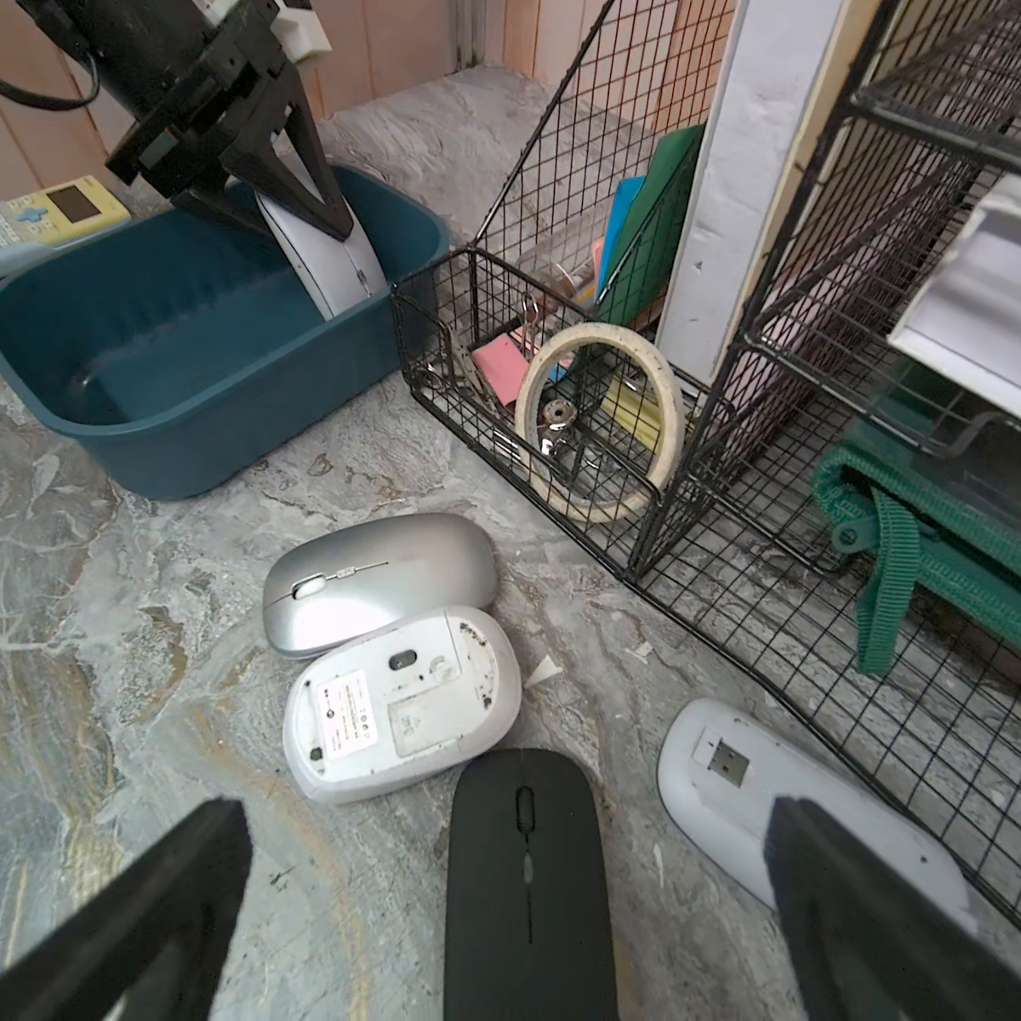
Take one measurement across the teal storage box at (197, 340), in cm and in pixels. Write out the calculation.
Physical size ≈ 16.4 cm
Edges: (125, 226), (269, 451)
Apparent size = √((269 − 125)² + (451 − 226)²) = 267 px
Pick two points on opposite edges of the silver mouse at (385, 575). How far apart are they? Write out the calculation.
Physical size ≈ 11.1 cm
Edges: (263, 611), (490, 545)
Apparent size = √((490 − 263)² + (611 − 545)²) = 236 px
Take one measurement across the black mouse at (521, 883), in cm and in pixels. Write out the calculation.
Physical size ≈ 5.7 cm
Edges: (447, 884), (605, 883)
Apparent size = √((605 − 447)² + (884 − 883)²) = 158 px
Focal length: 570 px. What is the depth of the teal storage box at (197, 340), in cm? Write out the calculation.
Depth = focal length × physical size ÷ apparent size = 570 × 16.4 ÷ 267 = 35.0 cm
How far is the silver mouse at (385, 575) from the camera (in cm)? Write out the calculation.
Depth = focal length × physical size ÷ apparent size = 570 × 11.1 ÷ 236 = 26.8 cm
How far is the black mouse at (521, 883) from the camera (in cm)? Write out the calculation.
Depth = focal length × physical size ÷ apparent size = 570 × 5.7 ÷ 158 = 20.6 cm
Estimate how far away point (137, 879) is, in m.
0.073
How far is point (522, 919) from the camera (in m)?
0.198
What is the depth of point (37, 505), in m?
0.318
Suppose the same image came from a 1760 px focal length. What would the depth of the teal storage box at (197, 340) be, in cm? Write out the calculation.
Depth = focal length × physical size ÷ apparent size = 1760 × 16.4 ÷ 267 = 108.1 cm
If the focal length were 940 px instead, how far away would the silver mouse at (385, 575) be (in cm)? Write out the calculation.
Depth = focal length × physical size ÷ apparent size = 940 × 11.1 ÷ 236 = 44.2 cm
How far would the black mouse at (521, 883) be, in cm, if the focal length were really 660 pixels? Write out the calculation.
Depth = focal length × physical size ÷ apparent size = 660 × 5.7 ÷ 158 = 23.8 cm
